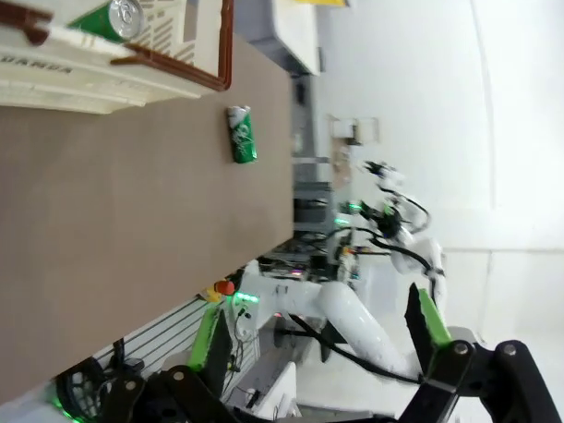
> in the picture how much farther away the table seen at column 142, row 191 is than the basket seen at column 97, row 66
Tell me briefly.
Roughly 28.8 cm.
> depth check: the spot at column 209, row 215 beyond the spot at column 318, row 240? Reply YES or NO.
NO.
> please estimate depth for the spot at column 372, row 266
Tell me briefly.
Somewhere near 304.9 cm.
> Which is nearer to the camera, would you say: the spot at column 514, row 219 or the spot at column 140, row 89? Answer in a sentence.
I'd say the spot at column 140, row 89.
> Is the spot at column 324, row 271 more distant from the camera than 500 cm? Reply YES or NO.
NO.
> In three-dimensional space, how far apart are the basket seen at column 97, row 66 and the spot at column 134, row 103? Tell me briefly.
About 15.3 cm apart.
